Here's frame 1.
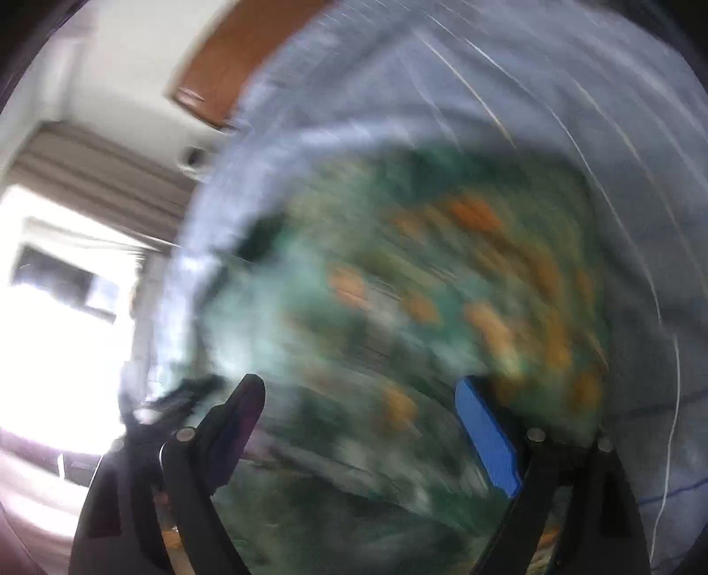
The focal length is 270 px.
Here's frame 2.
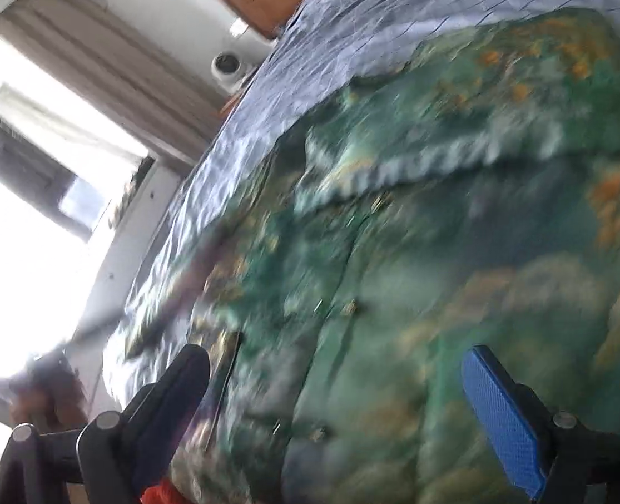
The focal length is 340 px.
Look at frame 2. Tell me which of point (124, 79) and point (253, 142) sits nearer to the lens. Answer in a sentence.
Point (253, 142) sits closer.

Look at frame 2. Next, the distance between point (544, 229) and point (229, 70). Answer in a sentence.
I'd say 2.32 meters.

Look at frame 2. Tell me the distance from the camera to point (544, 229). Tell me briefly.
Close to 0.15 meters.

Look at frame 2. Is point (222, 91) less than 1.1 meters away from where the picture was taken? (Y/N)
N.

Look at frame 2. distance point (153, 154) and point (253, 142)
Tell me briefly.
Approximately 1.82 meters.

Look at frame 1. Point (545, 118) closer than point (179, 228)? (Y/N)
Y.

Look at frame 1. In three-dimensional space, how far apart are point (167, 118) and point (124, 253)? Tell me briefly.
roughly 1.33 meters

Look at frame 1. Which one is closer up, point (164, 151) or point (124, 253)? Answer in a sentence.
I'd say point (164, 151).

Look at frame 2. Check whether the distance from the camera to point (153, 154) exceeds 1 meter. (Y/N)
Y.

